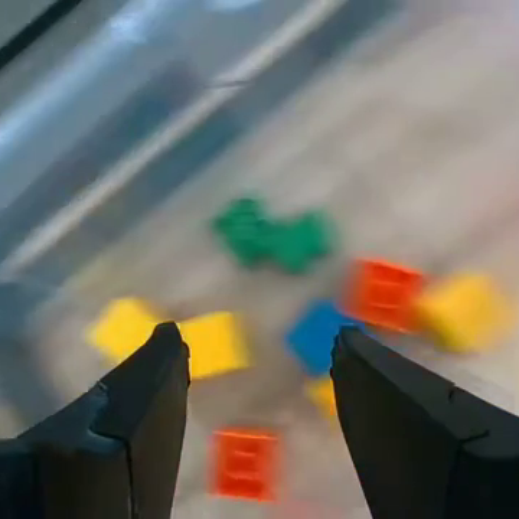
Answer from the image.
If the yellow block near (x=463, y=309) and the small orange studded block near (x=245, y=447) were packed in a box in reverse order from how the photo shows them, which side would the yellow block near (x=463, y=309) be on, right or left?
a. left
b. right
a
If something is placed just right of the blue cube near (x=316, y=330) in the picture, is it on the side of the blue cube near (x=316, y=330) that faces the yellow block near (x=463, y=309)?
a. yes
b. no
a
